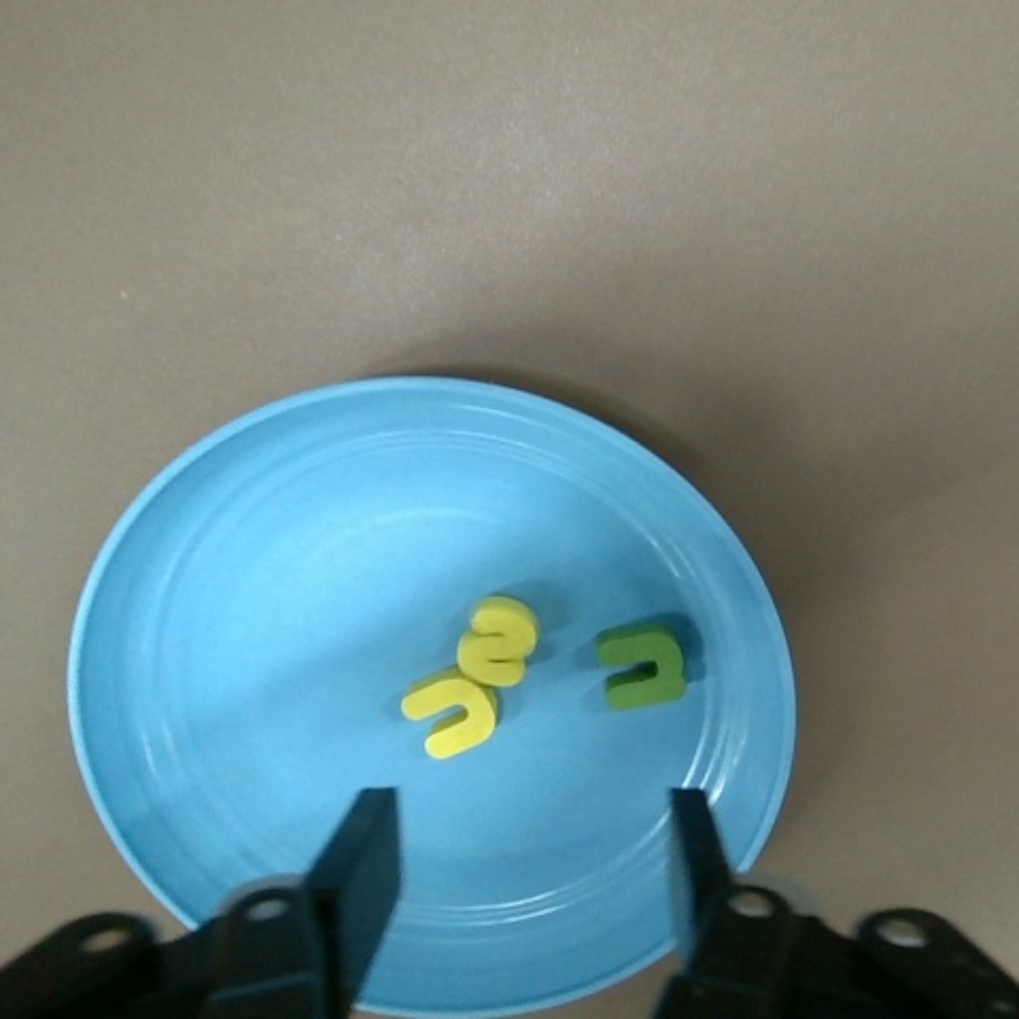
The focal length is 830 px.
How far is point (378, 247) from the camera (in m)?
0.210
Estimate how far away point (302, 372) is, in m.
0.219
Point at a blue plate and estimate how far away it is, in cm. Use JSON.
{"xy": [217, 572], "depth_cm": 22.9}
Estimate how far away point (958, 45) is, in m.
0.199
